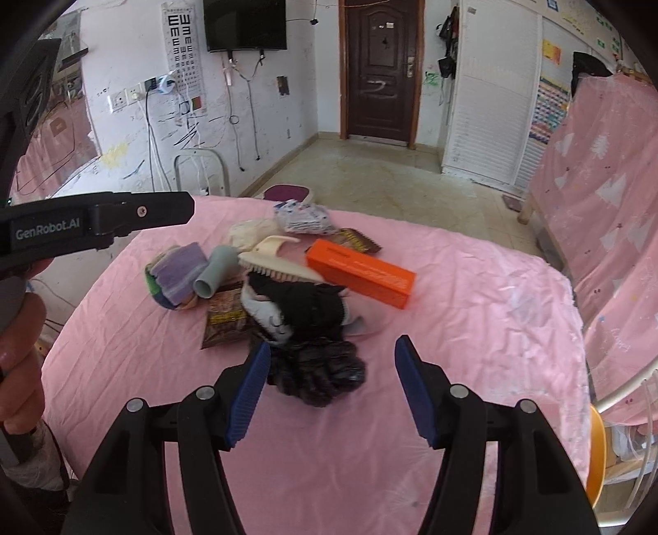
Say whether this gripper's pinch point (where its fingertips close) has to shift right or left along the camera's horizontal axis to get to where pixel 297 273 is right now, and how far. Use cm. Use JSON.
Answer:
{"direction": "left", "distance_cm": 2.4}

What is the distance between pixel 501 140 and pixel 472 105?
0.430 m

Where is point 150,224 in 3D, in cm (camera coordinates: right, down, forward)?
(-9.0, -2.8, 10.1)

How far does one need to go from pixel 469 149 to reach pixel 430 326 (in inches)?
95.64

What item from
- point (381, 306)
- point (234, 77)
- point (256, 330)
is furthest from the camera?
point (234, 77)

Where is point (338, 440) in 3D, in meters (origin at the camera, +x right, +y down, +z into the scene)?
(0.005, 0.100, 0.134)

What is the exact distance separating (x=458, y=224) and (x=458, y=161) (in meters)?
0.931

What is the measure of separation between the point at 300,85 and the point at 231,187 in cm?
143.2

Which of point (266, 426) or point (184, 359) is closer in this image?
point (266, 426)

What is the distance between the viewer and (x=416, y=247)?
24.8cm

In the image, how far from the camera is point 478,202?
5.851 ft

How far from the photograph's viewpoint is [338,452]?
12.9 cm

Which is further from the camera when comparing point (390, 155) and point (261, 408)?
point (390, 155)

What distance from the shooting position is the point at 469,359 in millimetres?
165

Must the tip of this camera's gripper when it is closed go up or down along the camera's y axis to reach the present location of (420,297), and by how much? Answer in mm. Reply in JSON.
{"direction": "up", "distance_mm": 22}

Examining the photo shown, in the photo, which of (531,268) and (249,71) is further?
(249,71)

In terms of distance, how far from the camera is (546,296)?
0.198 metres

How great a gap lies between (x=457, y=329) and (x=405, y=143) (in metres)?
2.988

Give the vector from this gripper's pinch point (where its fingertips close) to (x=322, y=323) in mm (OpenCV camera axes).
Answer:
(-6, -10, 23)

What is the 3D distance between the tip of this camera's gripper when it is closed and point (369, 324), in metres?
0.045

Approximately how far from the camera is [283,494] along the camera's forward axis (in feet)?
0.357

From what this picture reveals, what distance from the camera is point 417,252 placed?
0.242m

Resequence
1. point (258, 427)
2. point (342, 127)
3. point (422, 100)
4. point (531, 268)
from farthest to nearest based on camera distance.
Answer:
point (342, 127), point (422, 100), point (531, 268), point (258, 427)

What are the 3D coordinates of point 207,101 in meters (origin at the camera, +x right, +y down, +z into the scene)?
(-0.699, -1.021, 1.050)

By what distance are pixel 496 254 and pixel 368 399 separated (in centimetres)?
21.0

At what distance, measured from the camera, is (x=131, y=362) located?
16.3cm

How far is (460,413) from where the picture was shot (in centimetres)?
6.1
